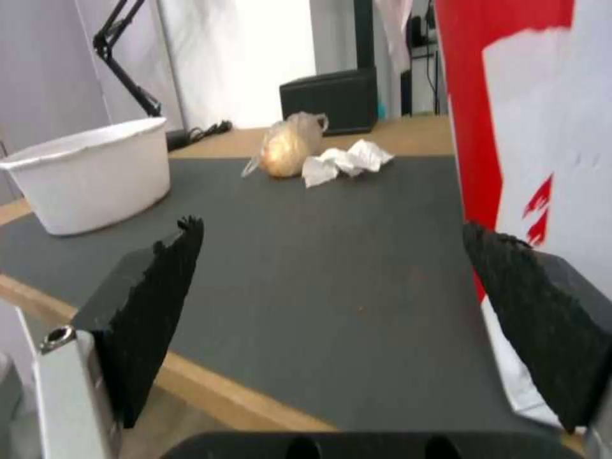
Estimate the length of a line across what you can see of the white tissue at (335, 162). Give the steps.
Actual span ≈ 12.6 cm
Edges: (302, 170), (385, 151)
Apparent span = √((385 - 302)² + (170 - 151)²) = 85 px
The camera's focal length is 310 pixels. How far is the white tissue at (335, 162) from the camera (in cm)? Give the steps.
Depth = focal length × actual span / apparent span = 310 × 12.6 / 85 = 46.0 cm
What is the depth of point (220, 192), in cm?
48.5
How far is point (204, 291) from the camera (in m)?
0.274
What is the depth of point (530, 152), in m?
0.131
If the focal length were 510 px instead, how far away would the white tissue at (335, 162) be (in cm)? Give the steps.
Depth = focal length × actual span / apparent span = 510 × 12.6 / 85 = 75.6 cm
